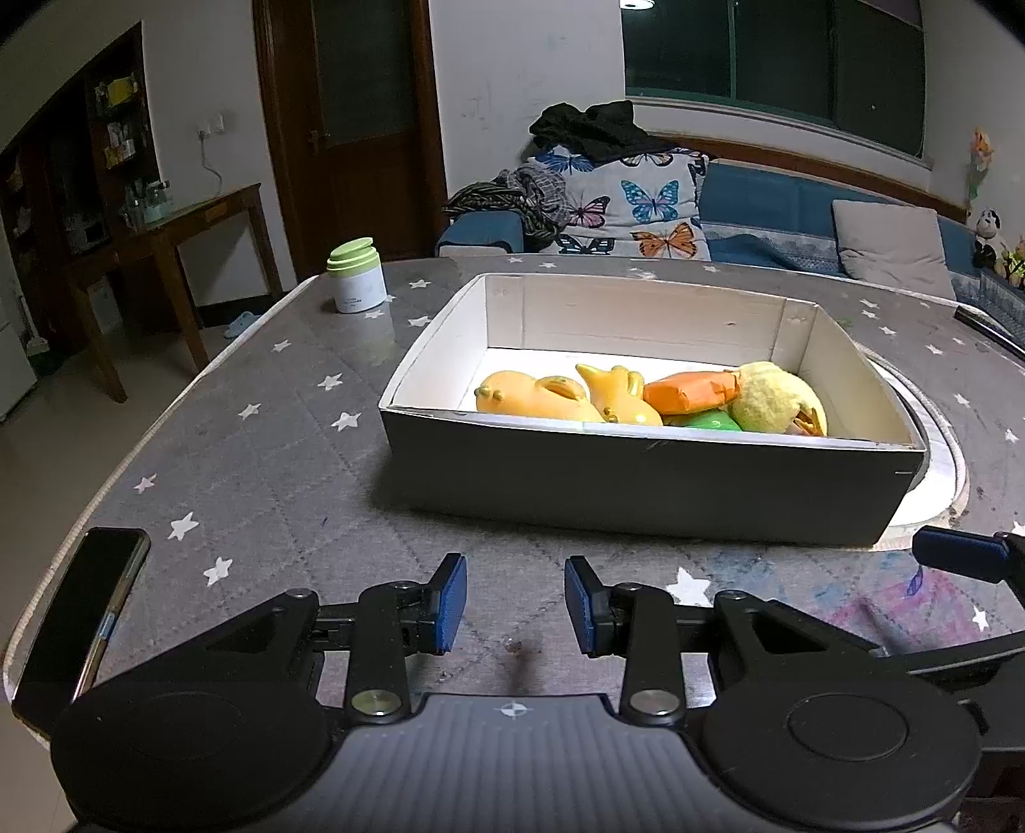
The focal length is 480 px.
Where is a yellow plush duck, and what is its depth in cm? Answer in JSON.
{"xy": [507, 391], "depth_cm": 26.4}
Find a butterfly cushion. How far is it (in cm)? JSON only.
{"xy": [635, 206], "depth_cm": 144.5}
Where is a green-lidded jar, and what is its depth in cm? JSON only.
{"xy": [353, 264], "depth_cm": 47.5}
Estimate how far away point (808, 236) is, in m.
1.576
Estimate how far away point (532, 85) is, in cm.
152.4
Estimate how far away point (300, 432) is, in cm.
33.7
